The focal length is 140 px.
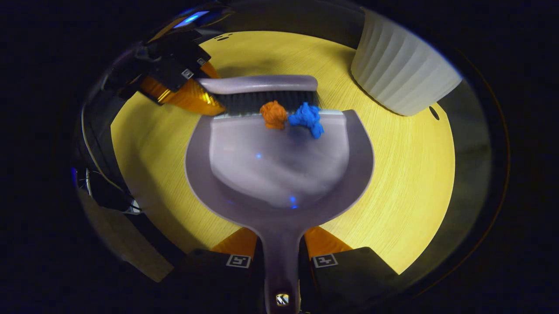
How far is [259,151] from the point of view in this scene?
0.177 metres

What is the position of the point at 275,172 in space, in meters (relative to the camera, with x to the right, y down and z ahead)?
(-0.006, 0.017, 0.171)

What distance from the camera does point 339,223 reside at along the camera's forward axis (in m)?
0.148

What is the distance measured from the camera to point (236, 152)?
0.177 metres

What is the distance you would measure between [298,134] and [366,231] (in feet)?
0.585

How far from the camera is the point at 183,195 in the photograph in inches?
6.47

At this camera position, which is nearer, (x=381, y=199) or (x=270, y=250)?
(x=270, y=250)

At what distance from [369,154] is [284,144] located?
0.107 metres

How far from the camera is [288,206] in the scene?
0.521ft

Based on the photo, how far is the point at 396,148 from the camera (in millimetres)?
168

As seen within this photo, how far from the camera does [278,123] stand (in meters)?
0.170

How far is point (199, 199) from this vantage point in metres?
0.114

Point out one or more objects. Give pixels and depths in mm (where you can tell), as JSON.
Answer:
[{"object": "orange paper ball", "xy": [274, 114], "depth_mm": 157}, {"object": "lilac dustpan", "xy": [279, 161], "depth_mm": 174}, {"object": "bin", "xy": [399, 72]}, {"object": "blue paper ball", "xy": [307, 119]}, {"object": "yellow desktop", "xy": [405, 175]}]

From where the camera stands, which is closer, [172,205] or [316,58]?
[172,205]

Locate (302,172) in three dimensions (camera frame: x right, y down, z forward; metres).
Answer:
(0.027, 0.017, 0.170)

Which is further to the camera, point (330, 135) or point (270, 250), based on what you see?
point (330, 135)

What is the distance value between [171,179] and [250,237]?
166 mm

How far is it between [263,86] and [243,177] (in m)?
0.128
